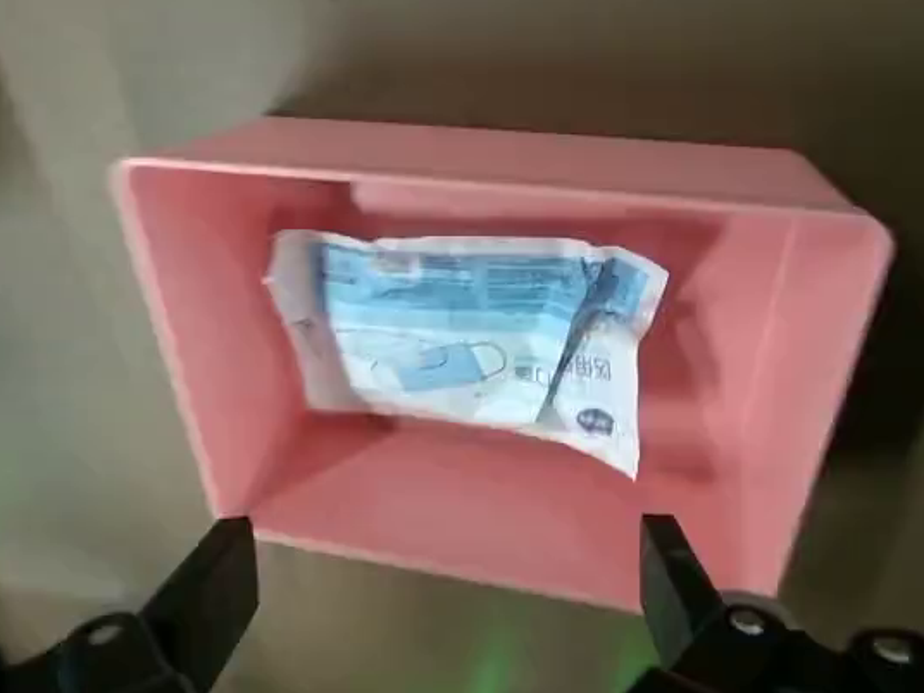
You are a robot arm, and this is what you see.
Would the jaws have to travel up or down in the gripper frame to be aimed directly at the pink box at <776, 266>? The gripper should go up.
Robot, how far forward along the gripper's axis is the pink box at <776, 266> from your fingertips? Something like 0.206 metres.
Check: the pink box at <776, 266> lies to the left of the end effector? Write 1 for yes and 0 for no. 0
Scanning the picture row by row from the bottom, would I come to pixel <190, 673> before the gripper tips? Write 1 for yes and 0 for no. 1.
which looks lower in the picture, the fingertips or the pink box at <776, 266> The fingertips are lower in the picture.
